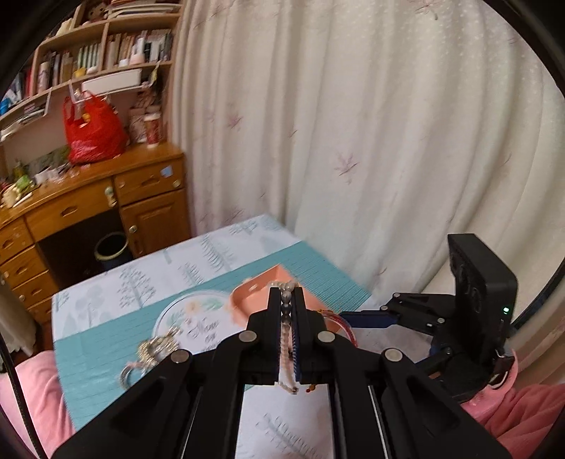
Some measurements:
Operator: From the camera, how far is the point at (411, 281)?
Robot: about 38.0 cm
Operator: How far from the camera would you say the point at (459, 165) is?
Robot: about 24.2 cm
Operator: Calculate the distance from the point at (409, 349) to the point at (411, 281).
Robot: about 14.9 cm
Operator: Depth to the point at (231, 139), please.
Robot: about 64.3 cm
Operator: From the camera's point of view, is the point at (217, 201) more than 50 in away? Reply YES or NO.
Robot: NO
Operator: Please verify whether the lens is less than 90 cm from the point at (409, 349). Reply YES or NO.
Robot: YES
